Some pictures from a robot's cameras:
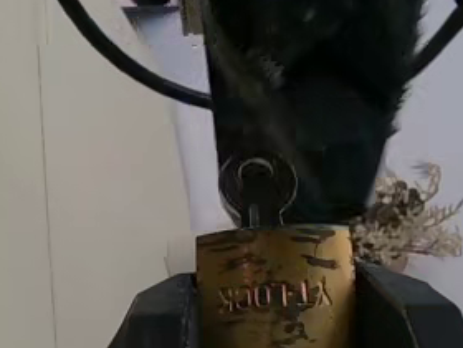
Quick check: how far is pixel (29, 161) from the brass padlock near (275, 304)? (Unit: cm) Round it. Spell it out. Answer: Thirty-three centimetres
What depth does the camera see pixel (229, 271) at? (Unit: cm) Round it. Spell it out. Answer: Nine centimetres
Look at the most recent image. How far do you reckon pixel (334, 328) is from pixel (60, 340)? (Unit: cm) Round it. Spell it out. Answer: Thirty centimetres
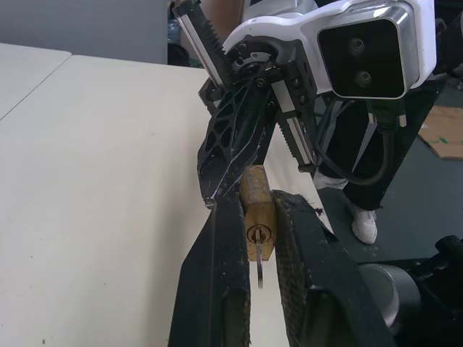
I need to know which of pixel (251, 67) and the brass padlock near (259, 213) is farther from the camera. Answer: Pixel (251, 67)
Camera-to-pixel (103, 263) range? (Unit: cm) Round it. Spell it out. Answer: Twenty-two centimetres
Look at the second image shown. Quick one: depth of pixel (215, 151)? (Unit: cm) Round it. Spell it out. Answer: Thirteen centimetres
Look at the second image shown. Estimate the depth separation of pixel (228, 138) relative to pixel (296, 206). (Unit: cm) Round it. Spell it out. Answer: Five centimetres
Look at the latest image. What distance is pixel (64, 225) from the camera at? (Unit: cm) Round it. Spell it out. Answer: Twenty-four centimetres
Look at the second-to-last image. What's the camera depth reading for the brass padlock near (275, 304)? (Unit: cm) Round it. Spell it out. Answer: Nine centimetres
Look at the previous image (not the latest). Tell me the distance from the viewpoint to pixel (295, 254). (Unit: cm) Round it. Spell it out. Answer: Nine centimetres
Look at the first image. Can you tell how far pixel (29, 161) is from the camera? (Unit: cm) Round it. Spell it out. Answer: Forty centimetres
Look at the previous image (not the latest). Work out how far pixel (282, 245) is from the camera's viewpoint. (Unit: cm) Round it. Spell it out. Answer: Nine centimetres
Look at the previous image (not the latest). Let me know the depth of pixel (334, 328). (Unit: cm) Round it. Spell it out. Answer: Nine centimetres
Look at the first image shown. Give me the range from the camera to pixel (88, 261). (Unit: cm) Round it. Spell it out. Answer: Forty-four centimetres
